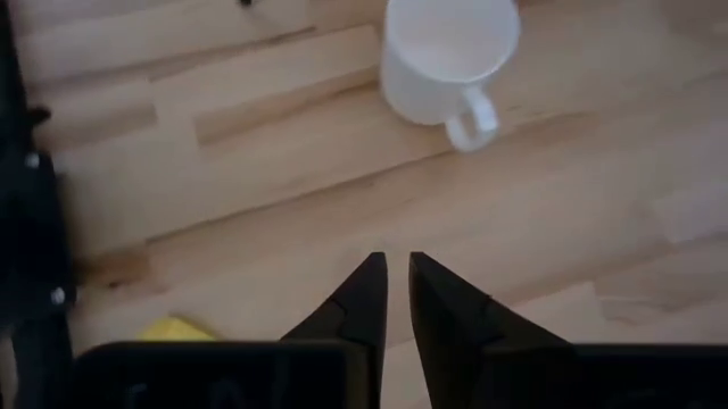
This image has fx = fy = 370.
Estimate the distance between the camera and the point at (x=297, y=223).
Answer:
Around 30.5 centimeters
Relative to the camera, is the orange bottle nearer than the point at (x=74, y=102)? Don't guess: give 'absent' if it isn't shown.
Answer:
absent
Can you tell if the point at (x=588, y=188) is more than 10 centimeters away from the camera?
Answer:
Yes
